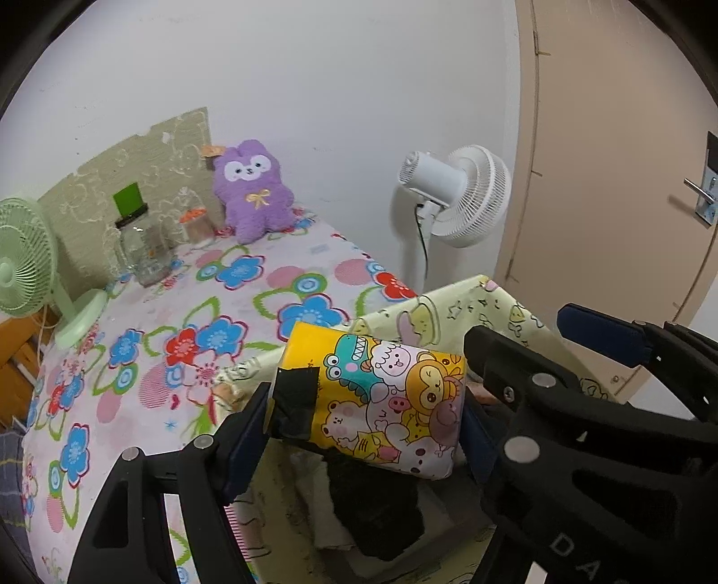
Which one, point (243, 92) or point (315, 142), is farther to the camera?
point (315, 142)

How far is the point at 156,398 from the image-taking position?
230mm

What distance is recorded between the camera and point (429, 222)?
66.8 centimetres

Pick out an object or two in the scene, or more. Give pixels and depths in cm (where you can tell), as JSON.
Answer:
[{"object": "open pale-yellow fabric storage box", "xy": [471, 309], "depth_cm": 19.6}, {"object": "purple plush bunny", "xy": [251, 192], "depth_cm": 43.1}, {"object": "small orange-lidded jar", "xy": [194, 224], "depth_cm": 43.4}, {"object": "green lid", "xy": [129, 200]}, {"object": "yellow cartoon-print tissue pack", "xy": [377, 399], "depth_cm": 9.6}, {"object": "green desk fan", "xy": [27, 260]}]

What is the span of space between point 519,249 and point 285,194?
3.322 ft

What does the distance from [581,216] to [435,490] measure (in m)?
1.015

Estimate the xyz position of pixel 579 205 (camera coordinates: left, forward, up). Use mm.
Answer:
(-761, 688, 378)

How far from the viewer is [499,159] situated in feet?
1.785

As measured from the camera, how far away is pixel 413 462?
8.4cm

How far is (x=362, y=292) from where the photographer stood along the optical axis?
33.4 cm

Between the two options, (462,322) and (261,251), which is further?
(261,251)

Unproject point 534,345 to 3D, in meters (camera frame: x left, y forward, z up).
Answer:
(-0.110, 0.151, -0.020)

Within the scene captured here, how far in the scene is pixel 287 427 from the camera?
0.090 metres

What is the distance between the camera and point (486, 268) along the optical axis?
1.243 meters

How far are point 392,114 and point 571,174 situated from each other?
653 mm

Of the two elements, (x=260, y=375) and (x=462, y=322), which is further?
(x=462, y=322)

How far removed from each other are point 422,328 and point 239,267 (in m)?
0.331

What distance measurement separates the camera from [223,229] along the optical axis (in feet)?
1.728
